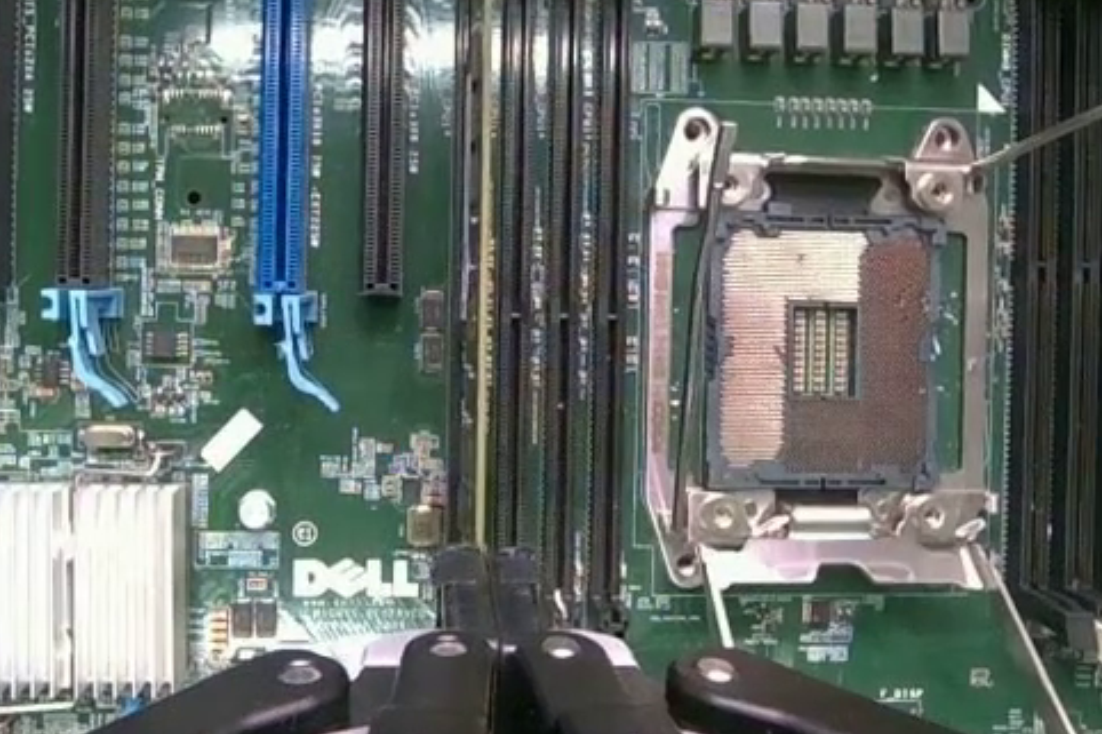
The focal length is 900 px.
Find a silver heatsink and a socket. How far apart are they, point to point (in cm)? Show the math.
Silver heatsink: pixel (69, 586), depth ≈ 17.8 cm
Socket: pixel (821, 341), depth ≈ 19.6 cm
Gap in the image plane ≈ 16.4 cm
Depth gap = 19.6 - 17.8 = 1.8 cm
Distance = √(gap in the image plane² + depth gap²) = √(16.4² + 1.8²) = 16.5 cm
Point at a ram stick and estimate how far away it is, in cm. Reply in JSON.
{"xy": [476, 248], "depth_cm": 19.0}
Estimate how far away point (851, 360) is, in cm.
19.6
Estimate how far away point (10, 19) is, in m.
0.187
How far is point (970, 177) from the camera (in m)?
0.195
